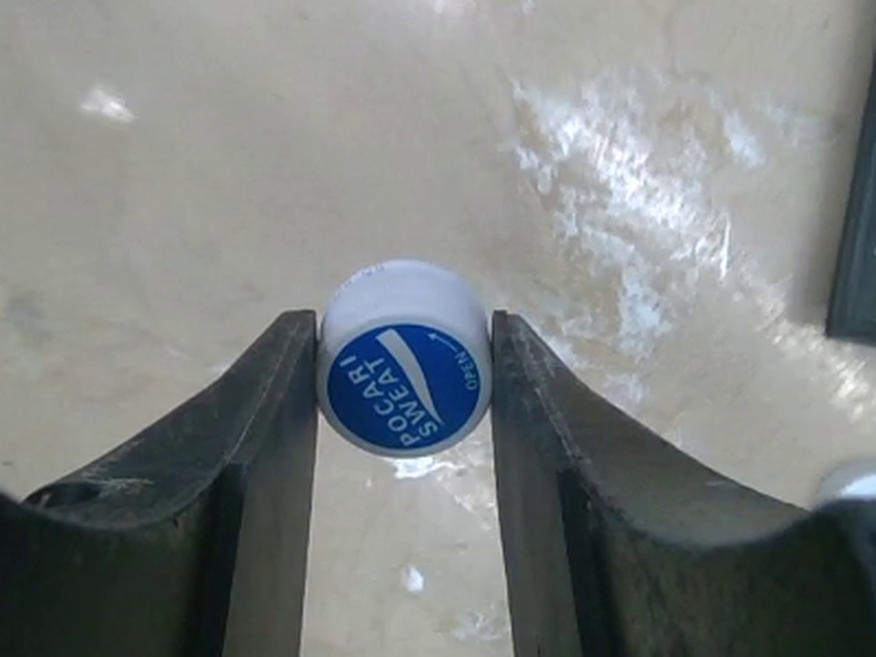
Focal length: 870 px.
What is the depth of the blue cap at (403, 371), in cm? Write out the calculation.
Actual size ~ 3.2 cm
Edges: (403, 260), (403, 458)
Size in the image = 458 - 260 = 198 px
Distance from the camera = focal length * actual size / size in the image = 870 * 3.2 / 198 = 14.1 cm
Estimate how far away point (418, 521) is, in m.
0.326
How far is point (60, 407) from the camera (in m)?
0.342
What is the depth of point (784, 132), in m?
0.307
